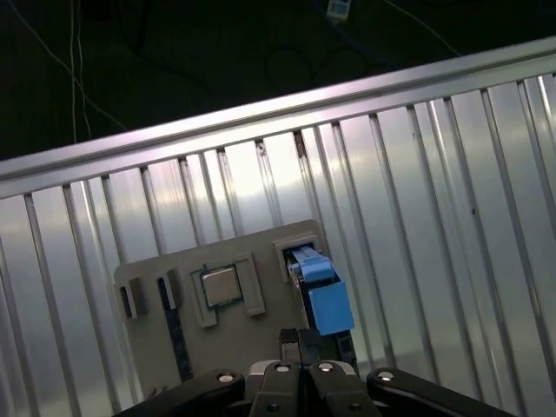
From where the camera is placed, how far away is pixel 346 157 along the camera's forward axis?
1.172 feet

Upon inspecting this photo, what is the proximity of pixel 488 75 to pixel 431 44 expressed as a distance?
3.297ft

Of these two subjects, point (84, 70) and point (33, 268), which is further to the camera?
point (84, 70)

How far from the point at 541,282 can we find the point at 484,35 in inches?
47.04

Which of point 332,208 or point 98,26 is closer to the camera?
point 332,208

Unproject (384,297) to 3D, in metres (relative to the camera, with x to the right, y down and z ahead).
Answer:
(0.110, 0.087, 0.350)

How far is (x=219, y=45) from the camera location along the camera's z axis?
46.26 inches

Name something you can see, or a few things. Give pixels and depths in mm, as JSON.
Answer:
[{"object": "disk", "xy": [317, 287], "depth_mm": 191}]

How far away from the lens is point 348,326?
0.189 m

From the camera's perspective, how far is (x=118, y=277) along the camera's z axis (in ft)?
1.103

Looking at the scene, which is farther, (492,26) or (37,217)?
(492,26)

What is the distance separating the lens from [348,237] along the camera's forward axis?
1.150ft

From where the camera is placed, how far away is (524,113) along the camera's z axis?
1.176 ft

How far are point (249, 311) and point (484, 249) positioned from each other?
0.249 metres

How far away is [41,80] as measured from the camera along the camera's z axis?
45.98 inches

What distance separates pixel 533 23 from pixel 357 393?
1598 mm

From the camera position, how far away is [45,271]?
1.136 ft

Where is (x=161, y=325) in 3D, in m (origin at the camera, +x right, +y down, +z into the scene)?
(-0.112, 0.111, 0.336)
